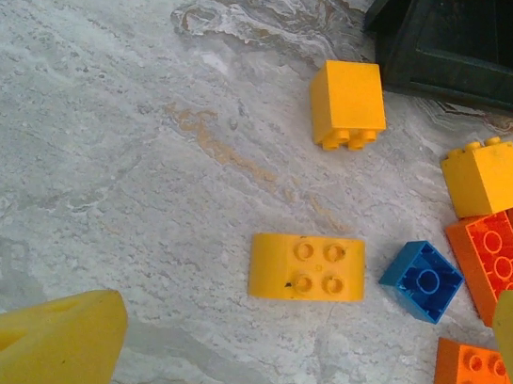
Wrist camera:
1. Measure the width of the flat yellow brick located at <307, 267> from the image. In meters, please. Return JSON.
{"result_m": 0.031}
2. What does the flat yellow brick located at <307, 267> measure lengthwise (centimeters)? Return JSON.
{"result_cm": 6.1}
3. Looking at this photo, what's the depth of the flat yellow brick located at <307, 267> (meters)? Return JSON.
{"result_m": 0.185}
